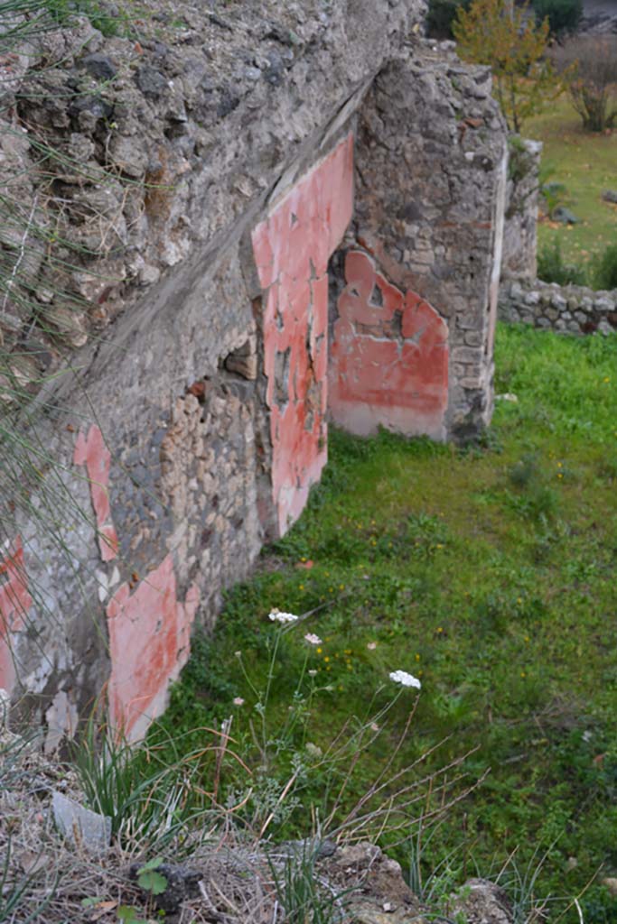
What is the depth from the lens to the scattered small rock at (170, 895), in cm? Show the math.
Opposite edges: (129, 878), (201, 878)
Real span across the view ≈ 13.9 cm
Span in the image = 201 - 129 = 72 px
Focal length ≈ 1000 px
Depth = focal length · real span / span in the image = 1000 · 13.9 / 72 = 193.1 cm
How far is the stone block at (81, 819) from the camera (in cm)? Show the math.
Opposite edges: (51, 809), (110, 840)
Real span across the view ≈ 13.9 cm
Span in the image = √((110 - 51)² + (840 - 809)²) = 67 px
Depth = focal length · real span / span in the image = 1000 · 13.9 / 67 = 207.5 cm
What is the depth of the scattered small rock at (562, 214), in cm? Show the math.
Opposite edges: (550, 214), (577, 221)
Real span across the view ≈ 36.1 cm
Span in the image = √((577 - 550)² + (221 - 214)²) = 28 px
Depth = focal length · real span / span in the image = 1000 · 36.1 / 28 = 1289.3 cm
